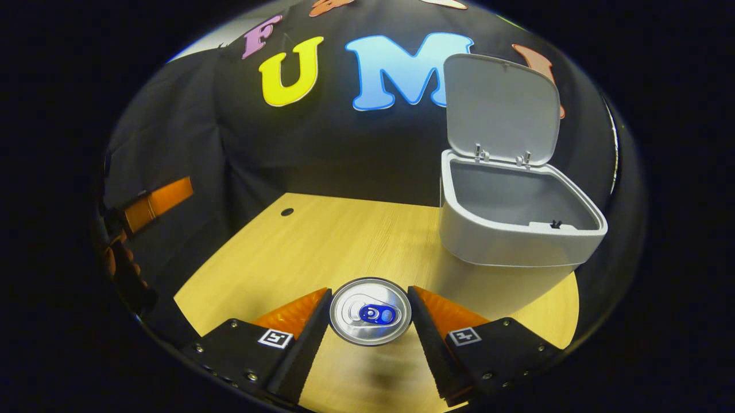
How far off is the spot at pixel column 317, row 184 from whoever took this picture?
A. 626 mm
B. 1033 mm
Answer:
A
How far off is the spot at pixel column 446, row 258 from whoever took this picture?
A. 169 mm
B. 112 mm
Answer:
A
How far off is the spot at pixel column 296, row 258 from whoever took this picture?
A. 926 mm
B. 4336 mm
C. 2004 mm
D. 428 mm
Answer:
D
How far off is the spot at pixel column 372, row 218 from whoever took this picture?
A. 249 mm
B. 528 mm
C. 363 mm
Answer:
B
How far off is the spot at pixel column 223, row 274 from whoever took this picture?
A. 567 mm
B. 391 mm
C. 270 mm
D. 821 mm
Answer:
B
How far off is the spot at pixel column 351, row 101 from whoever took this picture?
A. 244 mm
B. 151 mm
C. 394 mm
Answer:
C
